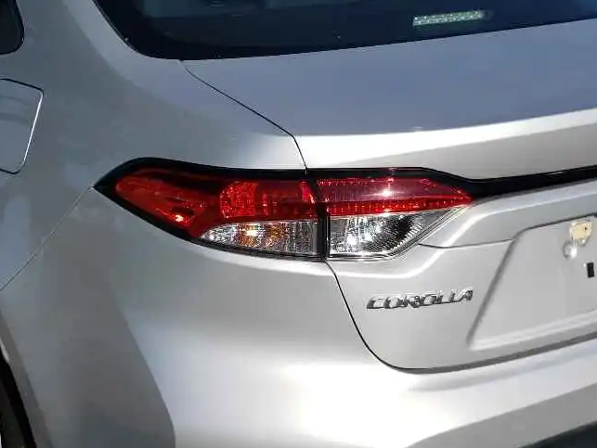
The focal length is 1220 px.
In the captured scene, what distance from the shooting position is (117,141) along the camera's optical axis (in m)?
2.34

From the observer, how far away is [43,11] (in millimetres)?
2686

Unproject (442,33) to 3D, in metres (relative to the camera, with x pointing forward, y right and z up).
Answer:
(2.69, 0.32, 0.42)

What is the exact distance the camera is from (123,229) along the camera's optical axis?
2295 mm

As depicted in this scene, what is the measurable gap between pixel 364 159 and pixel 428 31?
2.17 feet

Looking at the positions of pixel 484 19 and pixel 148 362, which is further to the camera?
pixel 484 19

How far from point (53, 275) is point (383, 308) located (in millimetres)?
692

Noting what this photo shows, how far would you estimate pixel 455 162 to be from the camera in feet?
7.15

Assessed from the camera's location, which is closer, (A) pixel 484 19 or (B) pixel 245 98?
(B) pixel 245 98

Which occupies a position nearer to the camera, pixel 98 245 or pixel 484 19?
pixel 98 245

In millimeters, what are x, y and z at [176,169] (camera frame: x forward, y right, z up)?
(2230, -223, 101)

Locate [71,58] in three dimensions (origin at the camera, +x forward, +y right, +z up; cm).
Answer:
(255, -48, 35)

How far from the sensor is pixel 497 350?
2.32m

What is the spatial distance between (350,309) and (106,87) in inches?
26.9

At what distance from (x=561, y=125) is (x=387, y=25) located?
0.57m

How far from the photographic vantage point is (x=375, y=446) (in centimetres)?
221

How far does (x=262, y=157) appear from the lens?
2.14m

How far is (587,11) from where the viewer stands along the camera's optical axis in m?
3.00

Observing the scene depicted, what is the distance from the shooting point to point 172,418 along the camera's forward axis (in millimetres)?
2242

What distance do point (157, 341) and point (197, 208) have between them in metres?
0.26

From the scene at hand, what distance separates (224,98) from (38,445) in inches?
33.8
